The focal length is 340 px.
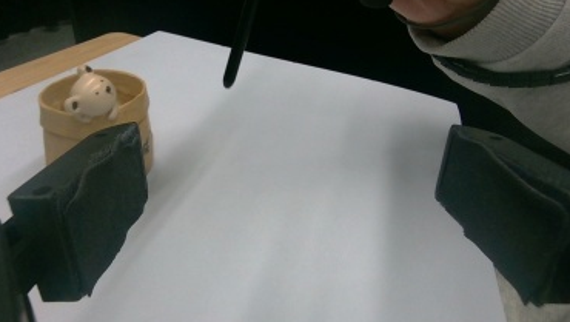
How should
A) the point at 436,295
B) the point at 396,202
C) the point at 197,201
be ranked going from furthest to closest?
the point at 396,202 → the point at 197,201 → the point at 436,295

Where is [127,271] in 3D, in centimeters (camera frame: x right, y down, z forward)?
(-10.3, 7.3, 21.4)

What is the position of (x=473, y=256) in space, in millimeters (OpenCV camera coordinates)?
(148, 75, 271)

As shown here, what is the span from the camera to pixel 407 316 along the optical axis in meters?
0.222

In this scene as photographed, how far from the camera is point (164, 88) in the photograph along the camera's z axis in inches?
16.67

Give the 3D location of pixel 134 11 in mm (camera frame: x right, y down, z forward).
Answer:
(-510, -507, 1092)

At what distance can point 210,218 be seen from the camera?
0.861ft

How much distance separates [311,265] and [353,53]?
0.628 metres

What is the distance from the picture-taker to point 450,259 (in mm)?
266

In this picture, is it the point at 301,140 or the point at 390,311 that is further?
the point at 301,140

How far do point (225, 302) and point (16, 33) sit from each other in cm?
253.2

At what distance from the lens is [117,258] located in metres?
0.221

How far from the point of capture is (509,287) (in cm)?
28.4

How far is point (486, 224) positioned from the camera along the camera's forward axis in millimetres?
80

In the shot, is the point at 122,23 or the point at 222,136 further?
the point at 122,23

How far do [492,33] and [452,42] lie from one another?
0.025 metres

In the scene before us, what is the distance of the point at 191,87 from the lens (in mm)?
439

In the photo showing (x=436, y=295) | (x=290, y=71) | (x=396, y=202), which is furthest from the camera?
(x=290, y=71)

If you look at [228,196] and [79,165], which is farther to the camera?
[228,196]

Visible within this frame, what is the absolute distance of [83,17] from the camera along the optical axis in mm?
1251

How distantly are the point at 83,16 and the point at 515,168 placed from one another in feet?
5.089

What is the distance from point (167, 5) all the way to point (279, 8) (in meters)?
0.417
